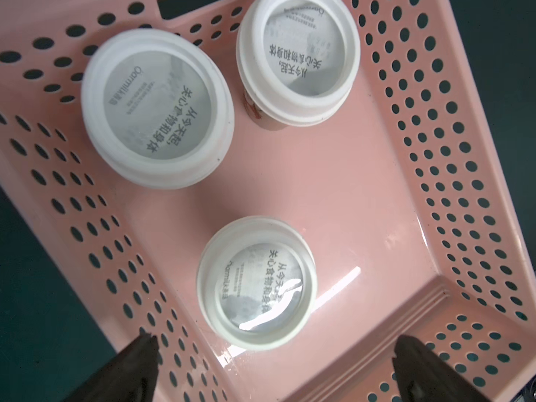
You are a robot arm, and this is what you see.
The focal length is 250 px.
In the end effector's frame, what displacement reaches the white-lidded yogurt cup at (157, 98)?
(1) left: 0.06 meters, then up: 0.08 meters, then forward: 0.07 meters
(2) right: 0.06 meters, then up: 0.08 meters, then forward: 0.07 meters
(3) left: 0.06 meters, then down: 0.08 meters, then forward: 0.07 meters
(4) right: 0.06 meters, then down: 0.08 meters, then forward: 0.07 meters
(1) left: 0.06 meters, then up: 0.08 meters, then forward: 0.07 meters
In which direction and by how much should the end effector translate sideways to align with the pink basket at (395, 201)?
(1) right: 0.11 meters
(2) left: 0.11 meters
(1) right: 0.11 meters
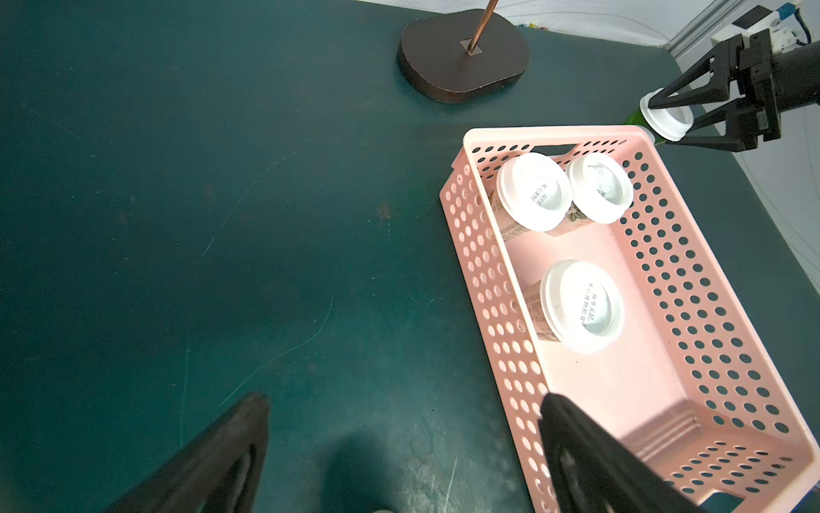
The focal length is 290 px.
In the end effector's frame, what displacement reaches the yogurt lid at (602, 186)?
(1) right: 0.20 meters, then up: 0.01 meters, then forward: 0.22 meters
(2) left: 0.20 meters, then up: 0.01 meters, then forward: 0.22 meters
(1) right: 0.20 meters, then up: 0.01 meters, then forward: 0.22 meters
In which direction and by how much should the end effector translate sideways to align with the pink basket at (684, 390)?
(1) right: 0.32 meters
(2) left: 0.32 meters
(1) right: 0.32 meters
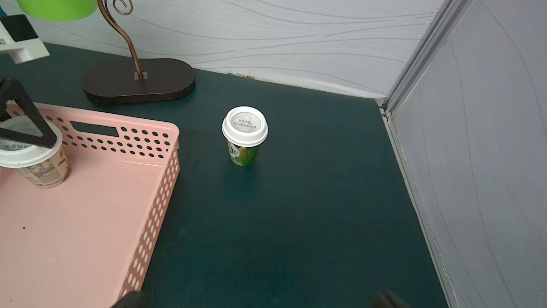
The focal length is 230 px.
In which direction and by how much should the end effector translate sideways to align with the green-labelled cup at (244, 124)? A rough figure will do.
left: 0.02 meters
